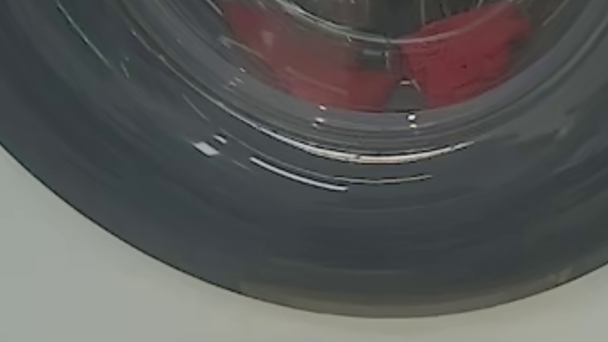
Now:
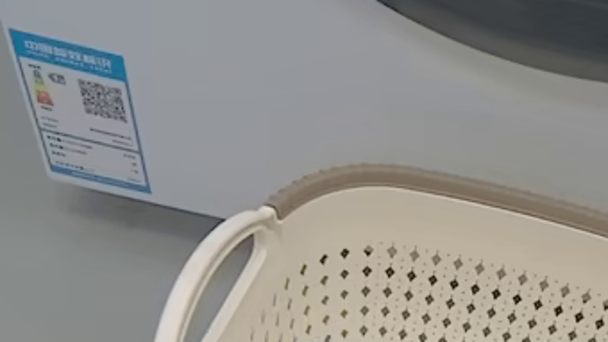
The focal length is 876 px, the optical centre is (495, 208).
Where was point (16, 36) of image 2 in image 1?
out of view
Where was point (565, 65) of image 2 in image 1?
[367, 308]
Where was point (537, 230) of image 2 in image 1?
out of view
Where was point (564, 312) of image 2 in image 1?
out of view
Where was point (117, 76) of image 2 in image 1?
out of view
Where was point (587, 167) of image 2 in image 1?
out of view
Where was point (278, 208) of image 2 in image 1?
out of view
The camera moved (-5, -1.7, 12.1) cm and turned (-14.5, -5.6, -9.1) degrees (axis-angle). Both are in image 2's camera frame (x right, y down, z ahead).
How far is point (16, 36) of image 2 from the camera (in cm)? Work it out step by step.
In image 1: out of view, so can't triangulate
Estimated depth ≈ 44.7 cm
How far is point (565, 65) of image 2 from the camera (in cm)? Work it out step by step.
In image 1: (367, 308)
Lens distortion: small
With the camera's turn undone = (367, 308) rotated by (14.5, 5.6, 9.1) degrees = (457, 71)
Disparity in x = 457 - 565 = -108 px
Pixels from centre = 457 - 495 = -38 px
Depth = (focal length · move right - pixels from centre · move ahead) / disparity = (876 · (-5) - (-38) · 12.1) / (-108) = (-4380 - (-459.8)) / (-108) = -3920.2 / (-108) = 36.3 cm
